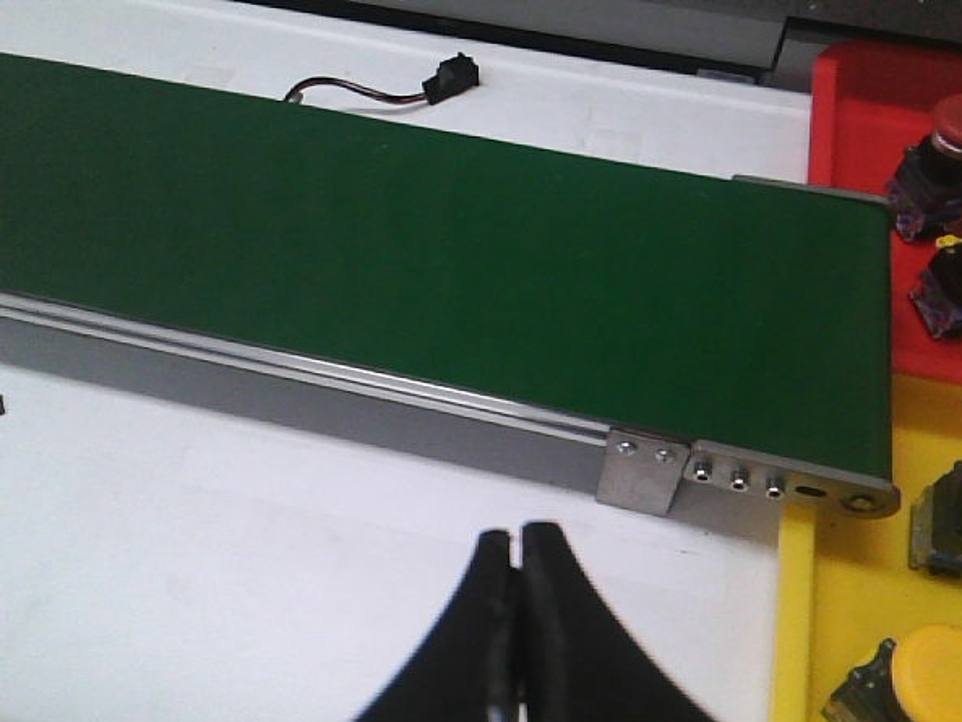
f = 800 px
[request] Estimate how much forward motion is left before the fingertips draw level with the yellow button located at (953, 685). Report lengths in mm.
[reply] 111 mm
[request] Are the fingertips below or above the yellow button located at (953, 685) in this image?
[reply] Above
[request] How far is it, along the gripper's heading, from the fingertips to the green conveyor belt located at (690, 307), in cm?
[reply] 24.3 cm
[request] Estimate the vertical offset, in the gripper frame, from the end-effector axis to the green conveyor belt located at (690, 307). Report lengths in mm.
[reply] Down by 27 mm
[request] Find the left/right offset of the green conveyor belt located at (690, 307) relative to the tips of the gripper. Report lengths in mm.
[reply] Right by 73 mm
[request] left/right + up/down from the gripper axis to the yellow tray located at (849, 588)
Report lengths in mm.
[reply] Right by 142 mm; down by 142 mm
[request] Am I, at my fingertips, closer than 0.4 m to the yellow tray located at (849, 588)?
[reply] Yep
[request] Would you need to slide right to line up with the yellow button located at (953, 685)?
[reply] Yep
